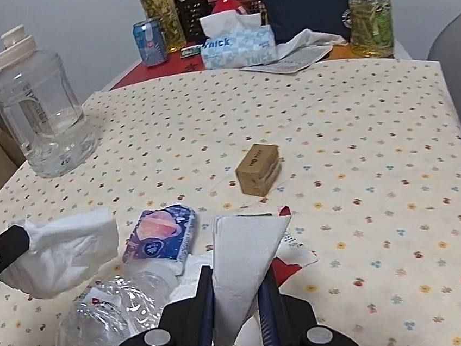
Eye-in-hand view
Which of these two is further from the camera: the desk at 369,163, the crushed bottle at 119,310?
The desk.
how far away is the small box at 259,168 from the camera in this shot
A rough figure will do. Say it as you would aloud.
Thirty-two centimetres.
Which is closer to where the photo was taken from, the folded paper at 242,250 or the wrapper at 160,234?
The folded paper.
